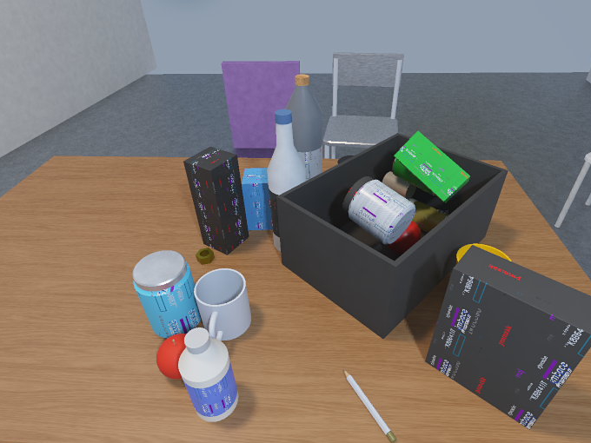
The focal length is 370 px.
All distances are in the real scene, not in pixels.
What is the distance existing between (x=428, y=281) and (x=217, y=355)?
1.277 feet

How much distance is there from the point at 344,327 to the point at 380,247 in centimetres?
22.8

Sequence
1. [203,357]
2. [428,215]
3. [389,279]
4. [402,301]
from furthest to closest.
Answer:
1. [428,215]
2. [402,301]
3. [389,279]
4. [203,357]

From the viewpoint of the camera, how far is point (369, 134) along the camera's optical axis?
221.7cm

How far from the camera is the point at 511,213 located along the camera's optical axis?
0.892 m

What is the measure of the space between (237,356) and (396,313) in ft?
0.892

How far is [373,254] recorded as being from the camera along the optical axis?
550 mm

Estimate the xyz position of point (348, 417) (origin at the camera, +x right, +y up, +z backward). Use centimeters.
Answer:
(7.5, -27.8, -52.9)

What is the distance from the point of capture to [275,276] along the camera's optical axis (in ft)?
2.477

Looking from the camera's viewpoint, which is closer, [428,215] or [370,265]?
[370,265]

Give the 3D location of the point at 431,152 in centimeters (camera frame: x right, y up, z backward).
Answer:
(25.2, 12.8, -68.4)

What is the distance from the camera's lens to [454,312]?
49.9 cm

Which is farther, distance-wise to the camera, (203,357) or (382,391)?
(382,391)

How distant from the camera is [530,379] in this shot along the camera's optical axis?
0.462m

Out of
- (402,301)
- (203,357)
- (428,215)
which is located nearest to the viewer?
(203,357)

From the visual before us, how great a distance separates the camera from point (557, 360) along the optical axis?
423 millimetres

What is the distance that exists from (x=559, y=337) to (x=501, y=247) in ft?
1.395

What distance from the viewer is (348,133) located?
2.237m

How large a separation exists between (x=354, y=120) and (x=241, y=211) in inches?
70.19

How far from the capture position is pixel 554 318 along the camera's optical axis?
1.317ft

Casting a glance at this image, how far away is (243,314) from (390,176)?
46.3cm

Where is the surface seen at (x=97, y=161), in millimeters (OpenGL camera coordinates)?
(-619, 187, -1182)
